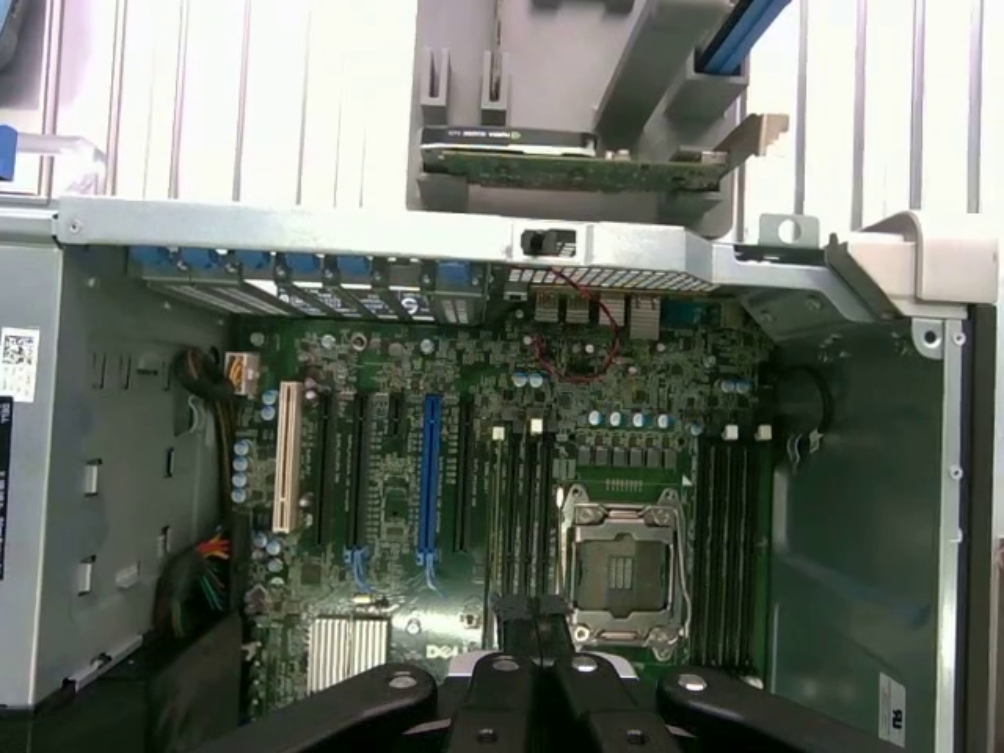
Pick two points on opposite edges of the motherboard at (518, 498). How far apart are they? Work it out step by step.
True span: about 31.6 cm
Endpoints: (235, 518), (769, 482)
Apparent span = sqrt((769 - 235)^2 + (518 - 482)^2) = 535 px
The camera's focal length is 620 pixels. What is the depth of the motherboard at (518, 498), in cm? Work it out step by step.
Distance = focal length * true span / apparent span = 620 * 31.6 / 535 = 36.6 cm
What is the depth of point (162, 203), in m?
0.217
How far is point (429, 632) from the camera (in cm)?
36.4
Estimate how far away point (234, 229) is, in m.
0.218
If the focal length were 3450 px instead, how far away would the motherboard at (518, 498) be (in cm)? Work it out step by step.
Distance = focal length * true span / apparent span = 3450 * 31.6 / 535 = 203.8 cm
